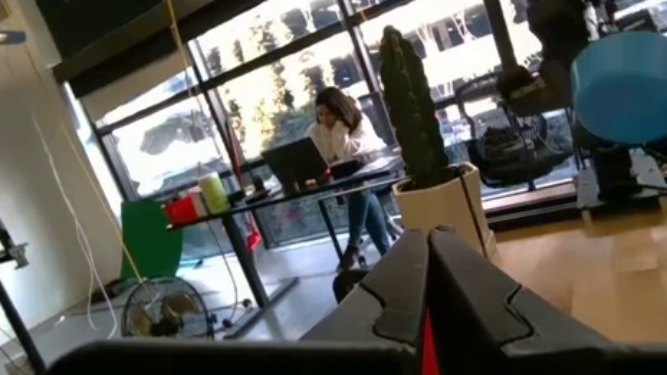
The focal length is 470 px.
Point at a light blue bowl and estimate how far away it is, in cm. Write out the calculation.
Position in the image: (634, 68)
Endpoints: (636, 32), (636, 144)
Span in the image = 144 − 32 = 112 px
Real span ≈ 11.9 cm
Distance from the camera = focal length × real span ÷ span in the image = 470 × 11.9 ÷ 112 = 49.9 cm
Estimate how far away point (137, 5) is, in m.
3.657
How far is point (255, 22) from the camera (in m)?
3.655
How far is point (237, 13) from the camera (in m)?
3.612
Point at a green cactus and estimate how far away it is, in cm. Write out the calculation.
Position in the image: (407, 98)
Endpoints: (388, 112), (432, 100)
Span in the image = √((432 − 388)² + (112 − 100)²) = 46 px
Real span ≈ 6.8 cm
Distance from the camera = focal length × real span ÷ span in the image = 470 × 6.8 ÷ 46 = 69.5 cm
